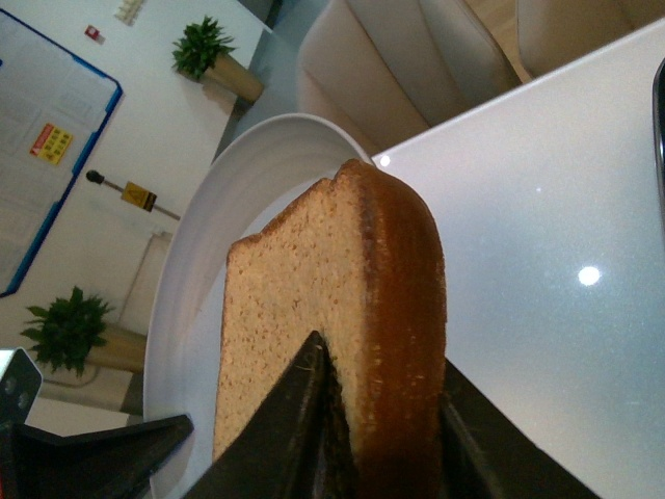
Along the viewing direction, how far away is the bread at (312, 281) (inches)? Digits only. 4.3
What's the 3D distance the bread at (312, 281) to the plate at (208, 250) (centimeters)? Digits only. 15.9
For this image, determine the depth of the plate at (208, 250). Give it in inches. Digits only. 9.9
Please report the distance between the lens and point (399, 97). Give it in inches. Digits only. 33.7
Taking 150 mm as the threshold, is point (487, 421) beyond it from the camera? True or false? false
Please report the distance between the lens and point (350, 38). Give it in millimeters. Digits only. 806
